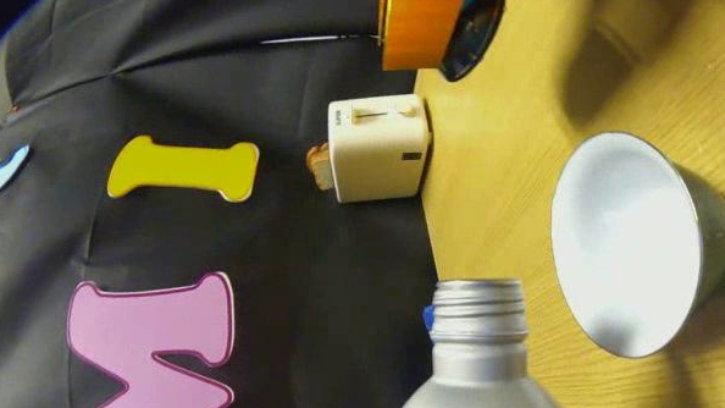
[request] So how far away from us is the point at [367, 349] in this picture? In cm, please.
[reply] around 53.7 cm
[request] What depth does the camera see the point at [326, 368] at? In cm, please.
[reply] around 50.9 cm
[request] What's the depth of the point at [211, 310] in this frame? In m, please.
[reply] around 0.536 m
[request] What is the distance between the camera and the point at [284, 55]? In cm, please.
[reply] around 73.0 cm
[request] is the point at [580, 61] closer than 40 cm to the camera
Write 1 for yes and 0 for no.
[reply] 1
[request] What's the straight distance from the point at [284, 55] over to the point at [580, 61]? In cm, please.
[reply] around 62.7 cm
